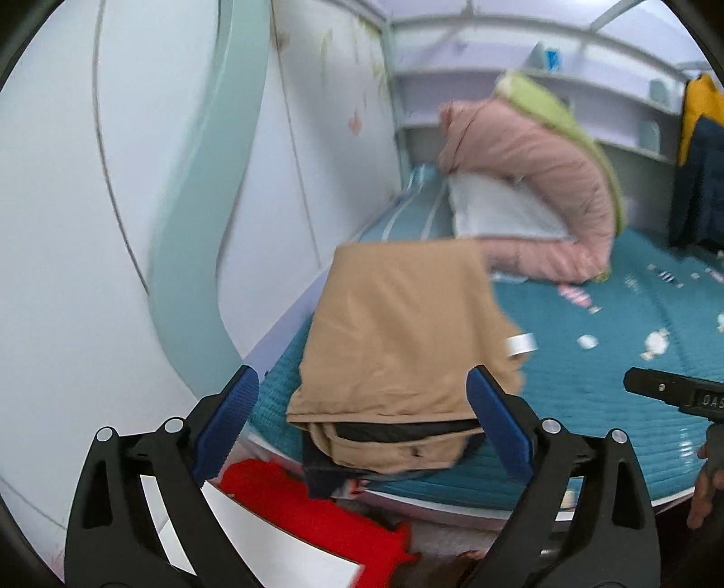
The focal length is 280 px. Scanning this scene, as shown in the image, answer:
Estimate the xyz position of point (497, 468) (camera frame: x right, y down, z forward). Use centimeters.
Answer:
(18.7, 24.3, 29.0)

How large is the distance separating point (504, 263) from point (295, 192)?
0.529 m

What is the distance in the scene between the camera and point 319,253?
0.653 meters

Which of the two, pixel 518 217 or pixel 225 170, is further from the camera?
pixel 518 217

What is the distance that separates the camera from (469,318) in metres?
0.308

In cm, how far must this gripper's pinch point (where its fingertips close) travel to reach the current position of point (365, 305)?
19.4

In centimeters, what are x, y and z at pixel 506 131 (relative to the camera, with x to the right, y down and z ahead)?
(35.6, -39.8, 53.1)

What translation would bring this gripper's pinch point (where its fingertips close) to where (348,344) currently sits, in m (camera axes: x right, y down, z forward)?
(-0.015, 0.022, 0.166)

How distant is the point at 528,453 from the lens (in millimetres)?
62

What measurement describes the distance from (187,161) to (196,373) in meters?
0.296

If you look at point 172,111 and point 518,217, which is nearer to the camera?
point 172,111

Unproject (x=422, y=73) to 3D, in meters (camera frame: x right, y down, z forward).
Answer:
(0.246, -0.894, 0.841)

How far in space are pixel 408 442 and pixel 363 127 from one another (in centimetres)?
85.3

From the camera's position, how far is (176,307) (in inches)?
11.68

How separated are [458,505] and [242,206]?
557 millimetres

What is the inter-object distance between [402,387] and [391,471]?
0.321 feet

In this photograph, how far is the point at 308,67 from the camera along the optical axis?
1.567ft

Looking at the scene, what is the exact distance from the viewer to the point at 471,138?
0.592 m

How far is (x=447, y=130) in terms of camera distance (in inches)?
25.56

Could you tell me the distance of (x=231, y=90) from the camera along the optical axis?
0.960 feet

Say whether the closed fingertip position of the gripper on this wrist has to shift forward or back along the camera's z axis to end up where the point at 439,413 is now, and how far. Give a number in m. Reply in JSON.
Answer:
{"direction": "forward", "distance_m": 0.109}

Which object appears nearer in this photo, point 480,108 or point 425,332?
point 425,332

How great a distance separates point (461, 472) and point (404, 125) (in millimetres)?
1201

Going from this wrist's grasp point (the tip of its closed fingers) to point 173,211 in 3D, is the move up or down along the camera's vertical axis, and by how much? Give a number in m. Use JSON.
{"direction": "up", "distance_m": 0.134}

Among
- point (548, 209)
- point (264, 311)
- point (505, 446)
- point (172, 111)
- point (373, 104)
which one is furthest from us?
point (373, 104)

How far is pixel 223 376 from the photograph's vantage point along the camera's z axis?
1.267 feet

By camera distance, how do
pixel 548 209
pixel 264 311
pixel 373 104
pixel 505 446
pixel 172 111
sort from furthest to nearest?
pixel 373 104 → pixel 548 209 → pixel 264 311 → pixel 172 111 → pixel 505 446
